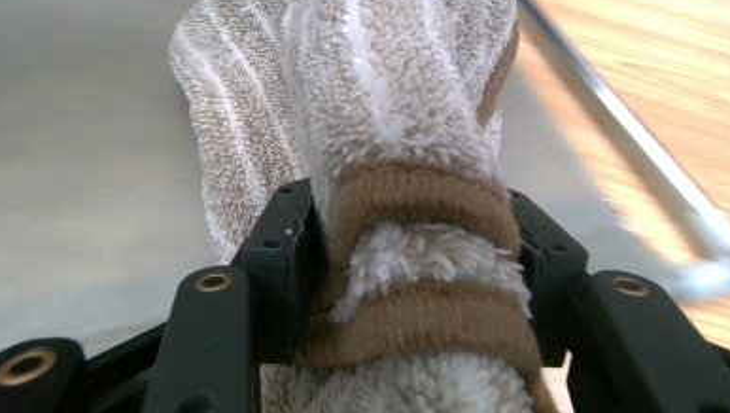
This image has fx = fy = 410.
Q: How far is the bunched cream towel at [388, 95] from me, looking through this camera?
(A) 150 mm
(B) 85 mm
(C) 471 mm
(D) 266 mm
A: (B) 85 mm
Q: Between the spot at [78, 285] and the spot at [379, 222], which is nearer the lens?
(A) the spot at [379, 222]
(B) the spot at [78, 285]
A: (A) the spot at [379, 222]
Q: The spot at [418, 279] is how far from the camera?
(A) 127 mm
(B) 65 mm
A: (B) 65 mm
